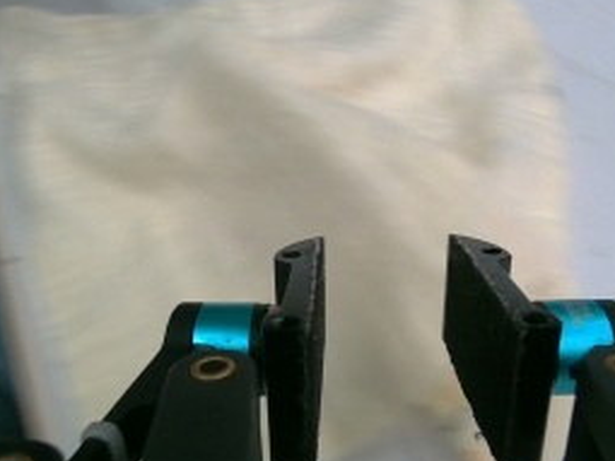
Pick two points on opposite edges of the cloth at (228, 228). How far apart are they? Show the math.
Actual size: about 21.7 cm
Edge pixels: (21, 248), (566, 196)
Apparent size = sqrt((566 - 21)^2 + (248 - 196)^2) = 547 px
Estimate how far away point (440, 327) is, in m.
0.17
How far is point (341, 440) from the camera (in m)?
0.16
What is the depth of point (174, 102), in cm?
25.3
